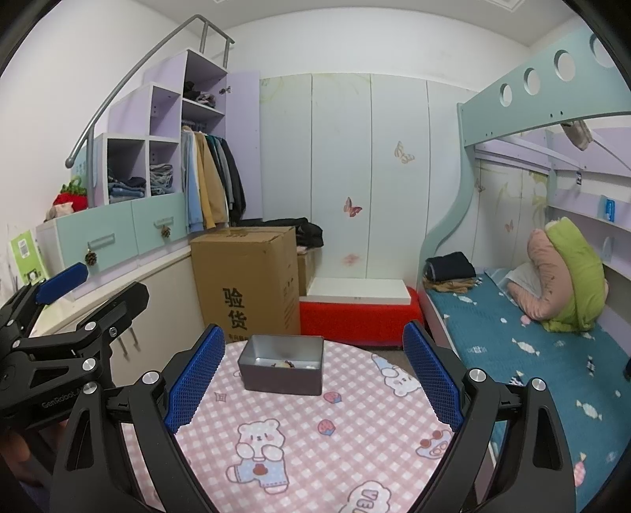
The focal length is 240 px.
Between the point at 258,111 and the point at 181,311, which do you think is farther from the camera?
the point at 258,111

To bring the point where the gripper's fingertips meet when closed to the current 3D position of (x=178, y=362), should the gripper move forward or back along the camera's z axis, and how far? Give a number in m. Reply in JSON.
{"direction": "back", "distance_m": 0.049}

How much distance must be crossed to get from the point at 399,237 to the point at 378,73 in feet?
3.92

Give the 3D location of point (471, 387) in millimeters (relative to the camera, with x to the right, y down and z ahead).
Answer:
(56, 43, 63)

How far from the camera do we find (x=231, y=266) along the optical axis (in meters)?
1.05

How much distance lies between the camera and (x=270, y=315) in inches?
43.69

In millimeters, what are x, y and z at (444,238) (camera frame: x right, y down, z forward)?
(929, -170, 1513)

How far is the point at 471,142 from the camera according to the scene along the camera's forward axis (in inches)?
45.30

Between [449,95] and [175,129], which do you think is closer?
[175,129]

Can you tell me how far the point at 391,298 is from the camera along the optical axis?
4.661 ft

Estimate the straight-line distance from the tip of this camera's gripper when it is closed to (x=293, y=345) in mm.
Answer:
361

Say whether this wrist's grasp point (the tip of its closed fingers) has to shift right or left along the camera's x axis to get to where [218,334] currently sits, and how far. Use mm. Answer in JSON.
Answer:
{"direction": "left", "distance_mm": 45}

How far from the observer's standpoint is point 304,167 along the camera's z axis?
157.6 centimetres

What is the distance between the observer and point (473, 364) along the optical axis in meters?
0.74

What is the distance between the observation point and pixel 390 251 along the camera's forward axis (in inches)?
64.94

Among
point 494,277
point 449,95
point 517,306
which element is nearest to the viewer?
point 517,306

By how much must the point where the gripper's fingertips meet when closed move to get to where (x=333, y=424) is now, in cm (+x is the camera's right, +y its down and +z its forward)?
(3.5, 21.9, 19.3)

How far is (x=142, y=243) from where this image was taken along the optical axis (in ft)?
2.93

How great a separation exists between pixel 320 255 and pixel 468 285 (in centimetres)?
104.9

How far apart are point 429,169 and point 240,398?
1642 mm

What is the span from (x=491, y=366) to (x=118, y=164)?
1927mm

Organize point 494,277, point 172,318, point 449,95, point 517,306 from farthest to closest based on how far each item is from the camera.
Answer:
1. point 494,277
2. point 449,95
3. point 517,306
4. point 172,318

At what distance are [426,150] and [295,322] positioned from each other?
1388 millimetres

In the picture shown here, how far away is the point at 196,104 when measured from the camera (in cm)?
111.9

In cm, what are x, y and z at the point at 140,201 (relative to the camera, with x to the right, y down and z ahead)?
(-74.7, -26.7, 85.7)

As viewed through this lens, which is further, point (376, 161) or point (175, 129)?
point (376, 161)

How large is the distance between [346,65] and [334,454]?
195.3 centimetres
